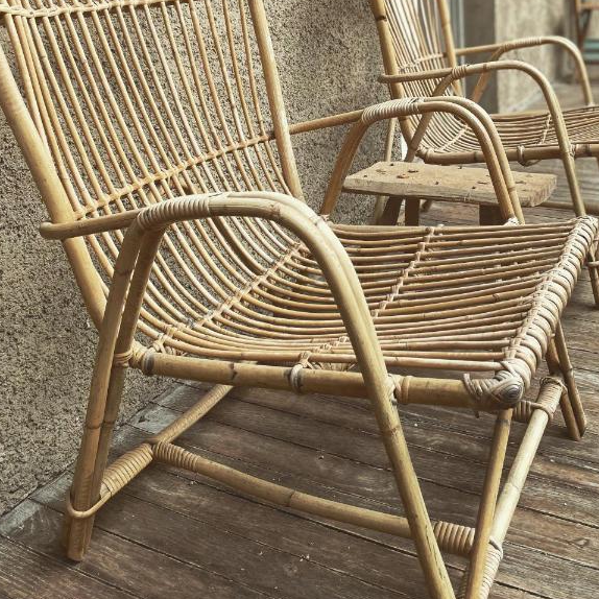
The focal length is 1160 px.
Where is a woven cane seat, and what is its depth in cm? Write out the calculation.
Location: (404, 302)
Edge pixels: (144, 330), (576, 277)
Span in pixels = √((576 − 144)² + (330 − 277)²) = 435 px
Actual span ≈ 55.3 cm
Distance from the camera = focal length × actual span ÷ span in pixels = 1160 × 55.3 ÷ 435 = 147.5 cm
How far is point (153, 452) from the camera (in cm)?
158.2
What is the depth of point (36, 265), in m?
1.603
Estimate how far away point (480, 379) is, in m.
1.232
